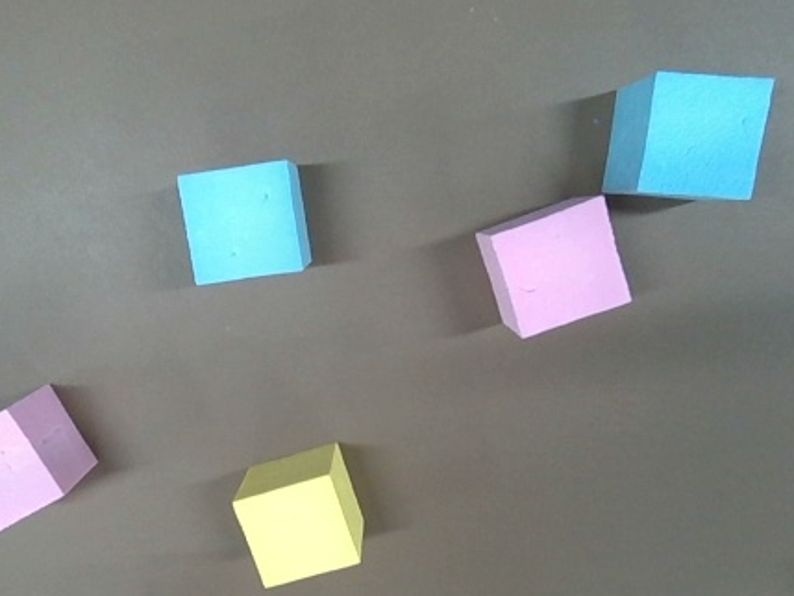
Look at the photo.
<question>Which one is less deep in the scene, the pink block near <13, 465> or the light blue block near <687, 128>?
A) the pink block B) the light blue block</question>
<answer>B) the light blue block</answer>
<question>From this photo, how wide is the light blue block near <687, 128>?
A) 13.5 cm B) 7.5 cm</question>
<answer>B) 7.5 cm</answer>
